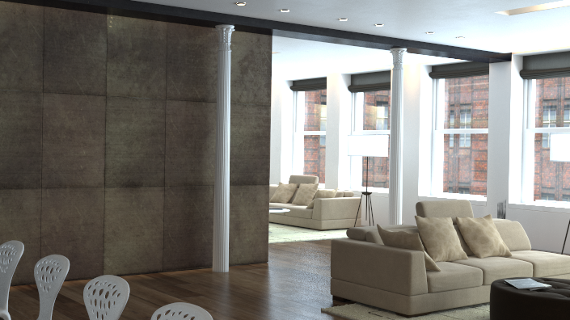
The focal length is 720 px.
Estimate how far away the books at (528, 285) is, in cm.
591.4
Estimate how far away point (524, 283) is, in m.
5.894
